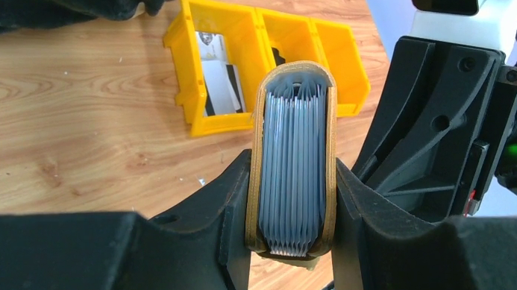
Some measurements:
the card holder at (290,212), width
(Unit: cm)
3.0 cm
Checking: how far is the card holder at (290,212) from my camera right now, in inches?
4.4 in
